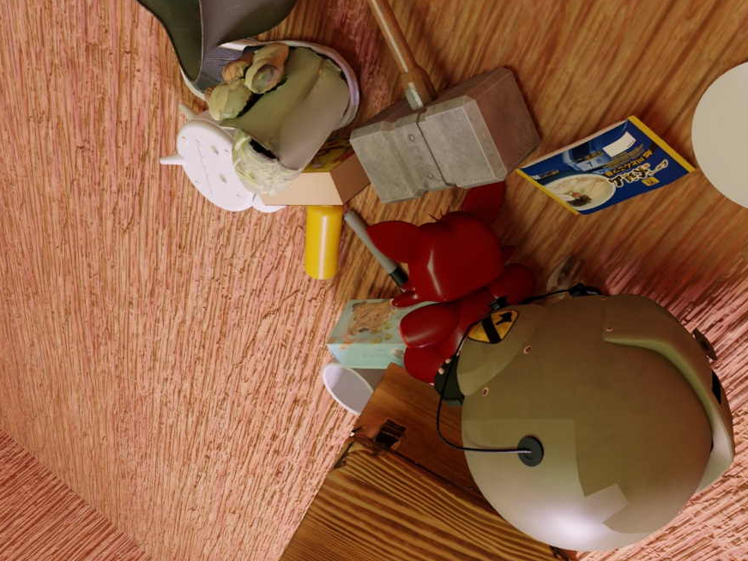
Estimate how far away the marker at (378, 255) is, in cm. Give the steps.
Edges: (346, 211), (404, 284)
Real size across the view: about 11.4 cm
Apparent size = sqrt((404 - 346)^2 + (284 - 211)^2) = 93 px
Focal length: about 790 px
Distance from the camera = focal length * real size / apparent size = 790 * 11.4 / 93 = 96.8 cm
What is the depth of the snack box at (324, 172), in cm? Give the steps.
Edges: (266, 204), (348, 136)
Real size across the view: about 11.9 cm
Apparent size = sqrt((348 - 266)^2 + (204 - 136)^2) = 107 px
Distance from the camera = focal length * real size / apparent size = 790 * 11.9 / 107 = 87.9 cm
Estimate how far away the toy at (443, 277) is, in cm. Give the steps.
Edges: (380, 221), (433, 381)
Real size across the view: about 17.5 cm
Apparent size = sqrt((433 - 380)^2 + (381 - 221)^2) = 169 px
Distance from the camera = focal length * real size / apparent size = 790 * 17.5 / 169 = 81.8 cm
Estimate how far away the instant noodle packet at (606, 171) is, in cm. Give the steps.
Edges: (518, 172), (694, 168)
Real size across the view: about 15.6 cm
Apparent size = sqrt((694 - 518)^2 + (172 - 168)^2) = 176 px
Distance from the camera = focal length * real size / apparent size = 790 * 15.6 / 176 = 70.0 cm
